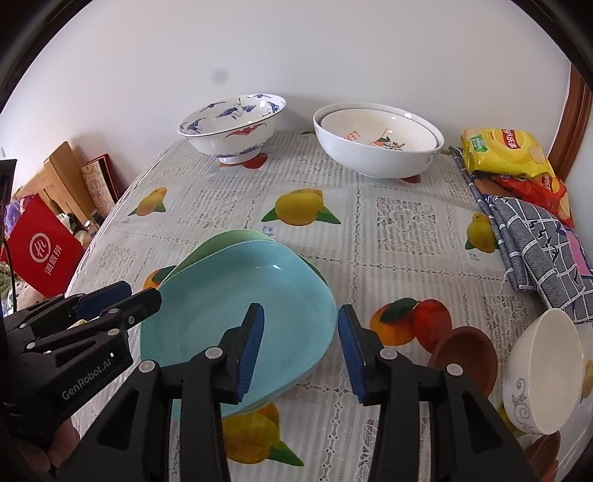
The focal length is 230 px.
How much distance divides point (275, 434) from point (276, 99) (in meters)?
0.451

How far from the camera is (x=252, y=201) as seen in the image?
0.283 meters

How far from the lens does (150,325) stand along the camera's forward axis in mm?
151

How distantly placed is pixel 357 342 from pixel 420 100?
1.486 feet

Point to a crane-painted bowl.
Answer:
(234, 126)

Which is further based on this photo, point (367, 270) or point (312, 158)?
point (312, 158)

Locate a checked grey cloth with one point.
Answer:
[533, 244]

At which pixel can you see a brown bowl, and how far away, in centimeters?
(467, 356), 13.9 centimeters

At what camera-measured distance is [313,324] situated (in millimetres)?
169

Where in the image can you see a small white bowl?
(544, 371)

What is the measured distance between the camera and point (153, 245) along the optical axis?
0.826ft

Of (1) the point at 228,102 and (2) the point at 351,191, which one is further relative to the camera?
(1) the point at 228,102

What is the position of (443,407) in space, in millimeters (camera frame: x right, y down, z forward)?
(47, 50, 51)

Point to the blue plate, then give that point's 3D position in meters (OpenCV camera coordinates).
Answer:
(230, 296), at (-0.063, 0.038, 0.195)

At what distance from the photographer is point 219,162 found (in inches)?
14.12

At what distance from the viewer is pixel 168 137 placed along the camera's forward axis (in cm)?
44.7

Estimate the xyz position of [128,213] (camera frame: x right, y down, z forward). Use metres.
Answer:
(-0.292, -0.067, 0.300)

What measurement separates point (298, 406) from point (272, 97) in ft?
1.451

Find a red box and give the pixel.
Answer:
(40, 251)

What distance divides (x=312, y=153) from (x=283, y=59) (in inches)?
7.92

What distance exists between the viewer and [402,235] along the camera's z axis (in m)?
0.242

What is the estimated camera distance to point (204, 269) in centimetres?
19.4

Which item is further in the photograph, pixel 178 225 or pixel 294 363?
pixel 178 225
